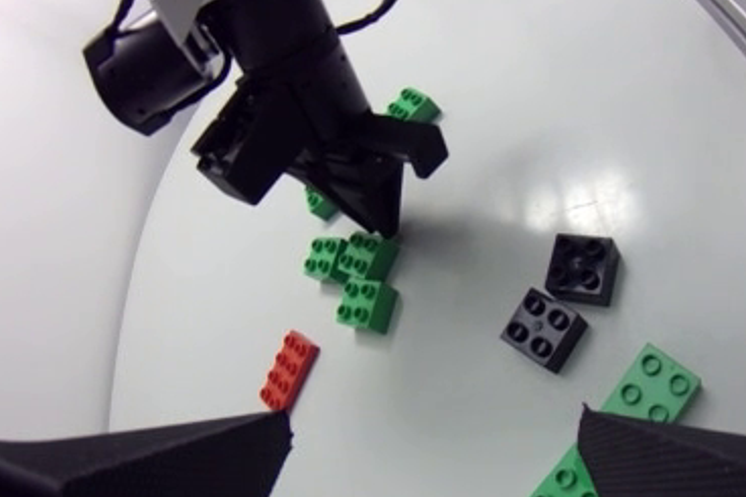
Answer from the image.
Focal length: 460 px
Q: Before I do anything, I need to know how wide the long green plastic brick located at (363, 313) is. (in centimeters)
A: I'd estimate 3.3 centimetres.
